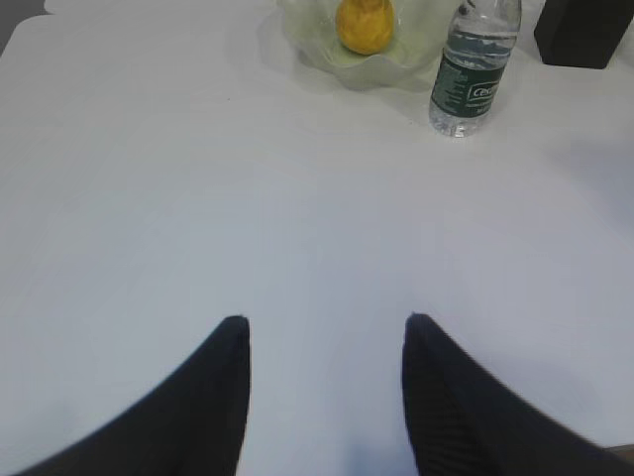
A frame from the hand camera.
the bottle located at (485, 25) left or right of hand: right
tool tip to the bottle located at (485, 25) along axis (mm): 342
vertical end effector jog to the bottle located at (485, 25) in wrist frame (mm; positive means up): 79
